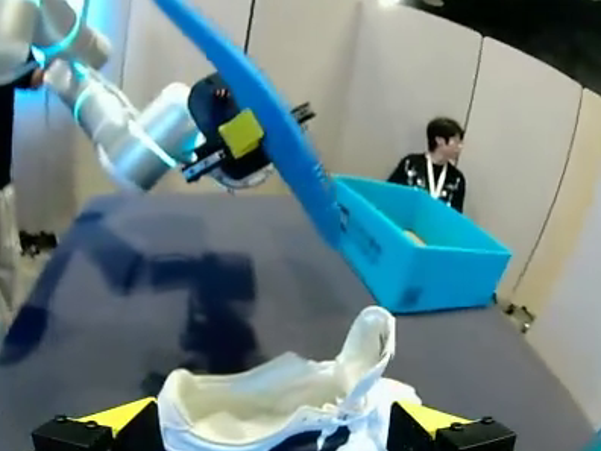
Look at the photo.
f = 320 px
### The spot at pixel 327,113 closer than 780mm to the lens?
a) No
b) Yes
a

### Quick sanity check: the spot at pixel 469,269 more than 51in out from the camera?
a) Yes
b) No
b

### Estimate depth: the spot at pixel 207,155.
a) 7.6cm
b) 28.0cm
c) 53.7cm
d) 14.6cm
b

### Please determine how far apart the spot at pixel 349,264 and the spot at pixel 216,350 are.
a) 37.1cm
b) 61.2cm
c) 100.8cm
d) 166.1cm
a

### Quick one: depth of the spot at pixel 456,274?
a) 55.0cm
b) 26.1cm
a

